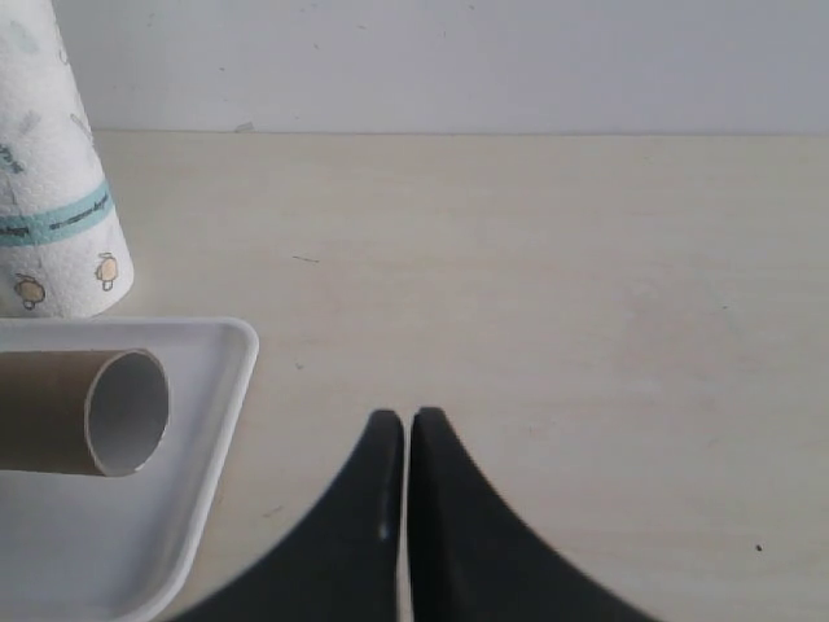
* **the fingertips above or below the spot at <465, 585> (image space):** Above.
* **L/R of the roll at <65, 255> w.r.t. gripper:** Left.
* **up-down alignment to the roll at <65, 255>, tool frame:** 0.050 metres down.
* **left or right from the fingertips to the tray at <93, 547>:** Left.
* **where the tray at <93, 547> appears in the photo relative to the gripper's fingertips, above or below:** Below.
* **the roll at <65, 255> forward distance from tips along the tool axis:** 0.279 metres.
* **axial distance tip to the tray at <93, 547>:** 0.131 metres.
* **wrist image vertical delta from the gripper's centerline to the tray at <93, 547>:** 0.140 metres down.
